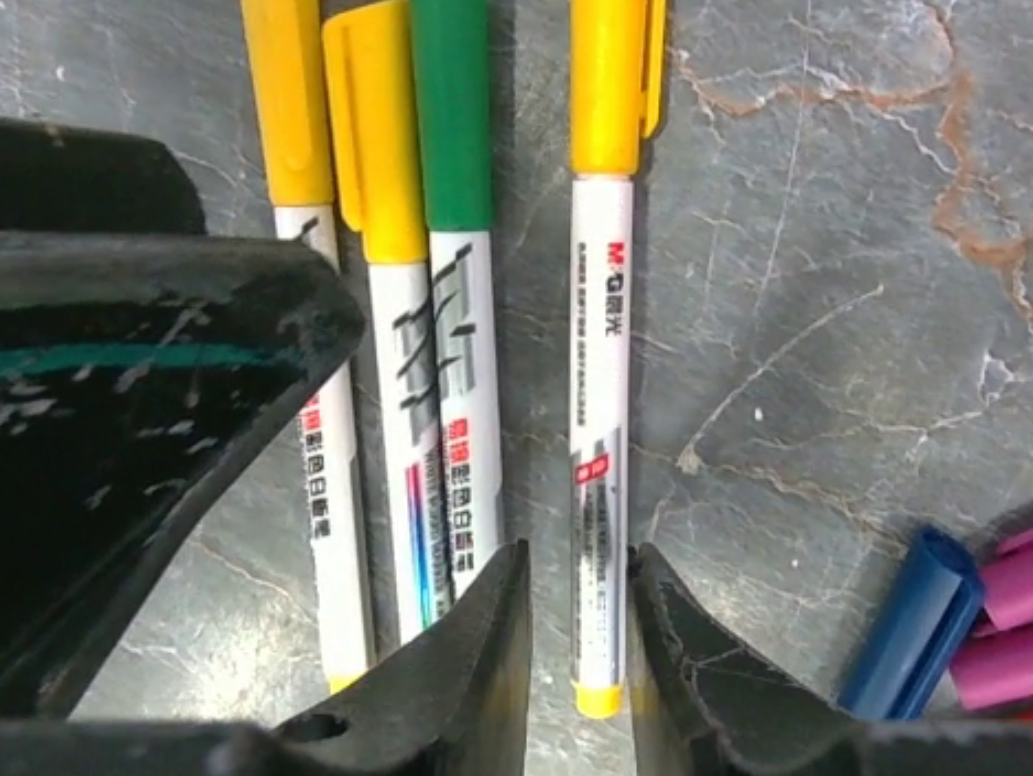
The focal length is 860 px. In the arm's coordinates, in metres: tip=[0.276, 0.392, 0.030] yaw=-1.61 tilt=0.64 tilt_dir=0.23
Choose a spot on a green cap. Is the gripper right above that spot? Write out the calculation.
Green cap: pixel (452, 106)
Where the gripper would land: (584, 556)
Offset right in the picture: about -0.020 m
Offset up in the picture: about 0.075 m
Picture right, in the arm's axes = (cos(yaw), sin(yaw)) = (cos(-1.61), sin(-1.61)) = (-0.039, -0.999)
Picture up, in the arm's axes = (-sin(yaw), cos(yaw)) = (0.999, -0.039)
Move = offset right * picture right + offset up * picture up = -0.020 * (-0.039, -0.999) + 0.075 * (0.999, -0.039) = (0.076, 0.017) m
New position = tip + move = (0.276, 0.392) + (0.076, 0.017) = (0.352, 0.409) m
Distance to move = sqrt(0.076^2 + 0.017^2) = 0.078 m
Lined up (within 0.02 m)? 0.078 >= 0.02, so no
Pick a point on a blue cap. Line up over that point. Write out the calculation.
Blue cap: pixel (932, 605)
Where the gripper would land: (584, 556)
Offset right in the picture: about 0.060 m
Offset up in the picture: about -0.004 m
Picture right, in the arm's axes = (cos(yaw), sin(yaw)) = (cos(-1.61), sin(-1.61)) = (-0.039, -0.999)
Picture up, in the arm's axes = (-sin(yaw), cos(yaw)) = (0.999, -0.039)
Move = offset right * picture right + offset up * picture up = 0.060 * (-0.039, -0.999) + (-0.004) * (0.999, -0.039) = (-0.006, -0.060) m
New position = tip + move = (0.276, 0.392) + (-0.006, -0.060) = (0.270, 0.332) m
Distance to move = sqrt((-0.006)^2 + (-0.060)^2) = 0.060 m
Lined up to begin with (within 0.02 m)? 0.060 >= 0.02, so no
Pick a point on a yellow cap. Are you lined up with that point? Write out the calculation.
Yellow cap: pixel (364, 40)
Where the gripper would land: (584, 556)
Offset right in the picture: about -0.034 m
Offset up in the picture: about 0.086 m
Picture right, in the arm's axes = (cos(yaw), sin(yaw)) = (cos(-1.61), sin(-1.61)) = (-0.039, -0.999)
Picture up, in the arm's axes = (-sin(yaw), cos(yaw)) = (0.999, -0.039)
Move = offset right * picture right + offset up * picture up = -0.034 * (-0.039, -0.999) + 0.086 * (0.999, -0.039) = (0.087, 0.031) m
New position = tip + move = (0.276, 0.392) + (0.087, 0.031) = (0.363, 0.423) m
Distance to move = sqrt(0.087^2 + 0.031^2) = 0.092 m
Lined up (within 0.02 m)? 0.092 >= 0.02, so no
